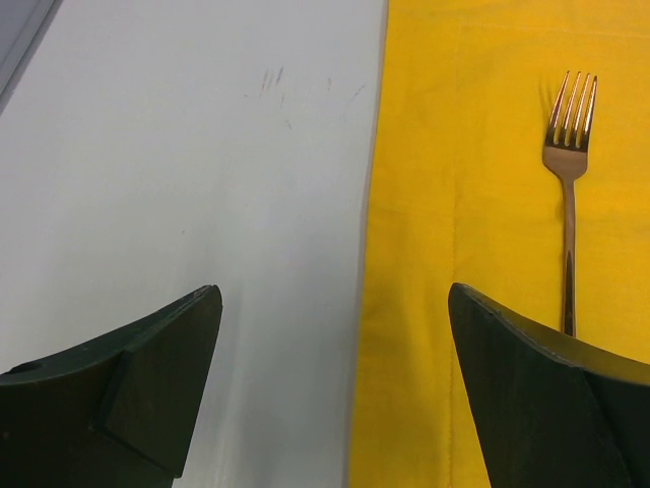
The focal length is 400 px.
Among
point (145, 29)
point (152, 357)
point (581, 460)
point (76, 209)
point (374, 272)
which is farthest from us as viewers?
point (145, 29)

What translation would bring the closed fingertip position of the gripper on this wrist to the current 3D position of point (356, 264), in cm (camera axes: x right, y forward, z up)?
(1.2, 5.0, 0.9)

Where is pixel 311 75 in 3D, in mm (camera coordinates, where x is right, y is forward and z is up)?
(-12, 251, 107)

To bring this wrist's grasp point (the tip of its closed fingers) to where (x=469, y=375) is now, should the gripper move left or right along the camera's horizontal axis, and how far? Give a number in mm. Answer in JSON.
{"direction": "right", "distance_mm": 44}

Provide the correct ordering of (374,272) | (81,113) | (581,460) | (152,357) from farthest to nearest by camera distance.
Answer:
(81,113) → (374,272) → (152,357) → (581,460)

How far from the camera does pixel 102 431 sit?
0.247 ft

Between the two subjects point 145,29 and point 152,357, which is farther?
point 145,29

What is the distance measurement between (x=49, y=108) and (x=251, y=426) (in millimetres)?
230

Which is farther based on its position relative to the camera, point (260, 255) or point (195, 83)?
point (195, 83)

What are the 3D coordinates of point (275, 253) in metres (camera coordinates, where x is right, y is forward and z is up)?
(-0.028, 0.202, -0.005)

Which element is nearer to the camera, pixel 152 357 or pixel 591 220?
pixel 152 357

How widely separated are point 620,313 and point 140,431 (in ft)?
0.67

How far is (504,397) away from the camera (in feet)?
0.33

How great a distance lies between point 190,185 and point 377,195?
0.340 ft

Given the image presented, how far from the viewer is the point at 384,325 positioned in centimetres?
18.5

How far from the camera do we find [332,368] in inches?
7.06

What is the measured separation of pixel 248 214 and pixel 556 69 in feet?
0.69

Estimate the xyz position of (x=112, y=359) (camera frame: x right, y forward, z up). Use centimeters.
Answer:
(-4.4, 8.0, -2.3)

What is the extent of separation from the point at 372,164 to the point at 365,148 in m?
0.01

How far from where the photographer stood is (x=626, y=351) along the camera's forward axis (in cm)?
17.7

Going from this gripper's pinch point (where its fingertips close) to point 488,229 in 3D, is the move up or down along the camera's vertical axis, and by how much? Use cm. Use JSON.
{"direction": "up", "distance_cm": 2.7}

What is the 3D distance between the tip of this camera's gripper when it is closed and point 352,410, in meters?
0.06

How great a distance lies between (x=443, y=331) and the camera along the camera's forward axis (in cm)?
18.3

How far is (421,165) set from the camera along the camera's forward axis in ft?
0.72

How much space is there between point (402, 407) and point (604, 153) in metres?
0.18

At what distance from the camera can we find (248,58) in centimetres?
25.9

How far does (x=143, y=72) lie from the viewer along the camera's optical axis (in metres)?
0.26
